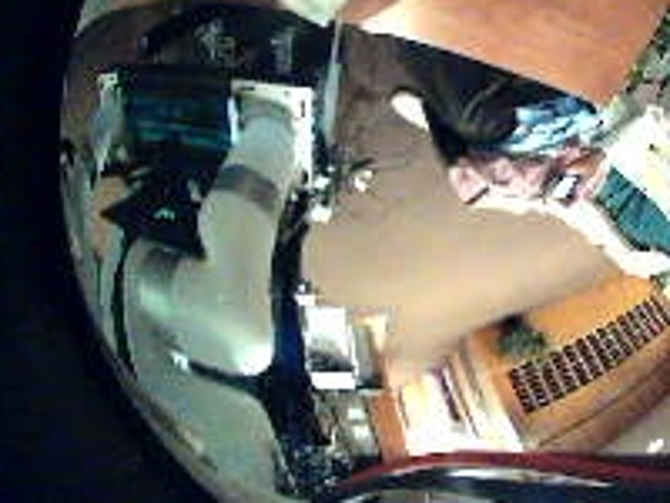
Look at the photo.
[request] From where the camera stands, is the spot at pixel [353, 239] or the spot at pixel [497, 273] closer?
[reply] The spot at pixel [353, 239]
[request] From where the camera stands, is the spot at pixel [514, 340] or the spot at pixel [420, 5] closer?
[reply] The spot at pixel [420, 5]
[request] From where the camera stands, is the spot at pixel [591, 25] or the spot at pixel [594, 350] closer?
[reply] The spot at pixel [591, 25]
